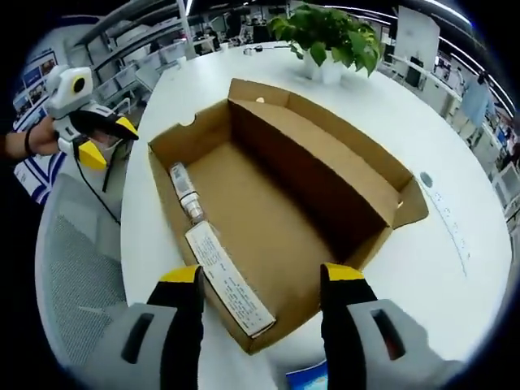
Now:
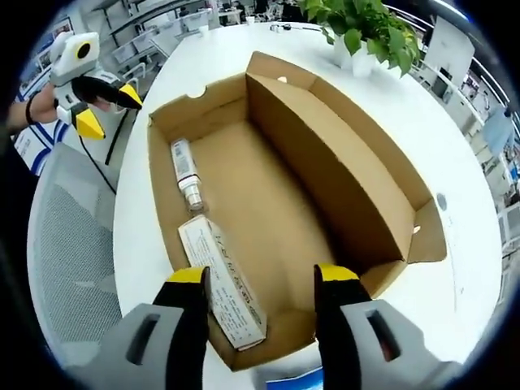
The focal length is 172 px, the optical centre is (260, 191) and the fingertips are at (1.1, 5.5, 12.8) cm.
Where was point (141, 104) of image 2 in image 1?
[137, 134]
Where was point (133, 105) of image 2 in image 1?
[129, 136]
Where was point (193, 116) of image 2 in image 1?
[187, 142]
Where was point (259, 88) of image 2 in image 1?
[241, 111]
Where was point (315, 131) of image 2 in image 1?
[296, 141]
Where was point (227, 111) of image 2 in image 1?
[215, 135]
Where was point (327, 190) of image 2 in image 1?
[311, 186]
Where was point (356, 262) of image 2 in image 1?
[347, 243]
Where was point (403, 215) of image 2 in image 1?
[387, 197]
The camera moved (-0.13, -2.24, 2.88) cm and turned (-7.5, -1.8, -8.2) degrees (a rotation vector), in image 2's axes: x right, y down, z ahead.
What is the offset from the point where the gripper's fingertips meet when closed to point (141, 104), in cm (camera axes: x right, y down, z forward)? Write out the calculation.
Same point in image 1: (137, 134)
Lens distortion: too large to triangulate
Depth ≈ 16.3 cm
Right of the camera ≈ -15.6 cm
Down from the camera ≈ -11.5 cm
Offset = (right, down, depth) - fingertips = (-15.6, -11.5, 16.3) - (1.1, 5.5, 12.8) = (-16.7, -17.0, 3.5) cm
Between the fingers? no
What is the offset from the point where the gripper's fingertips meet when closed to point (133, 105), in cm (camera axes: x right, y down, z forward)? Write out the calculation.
Same point in image 1: (129, 136)
Lens distortion: too large to triangulate
Depth ≈ 15.7 cm
Right of the camera ≈ -16.6 cm
Down from the camera ≈ -11.4 cm
Offset = (right, down, depth) - fingertips = (-16.6, -11.4, 15.7) - (1.1, 5.5, 12.8) = (-17.7, -16.9, 2.9) cm
Between the fingers? no
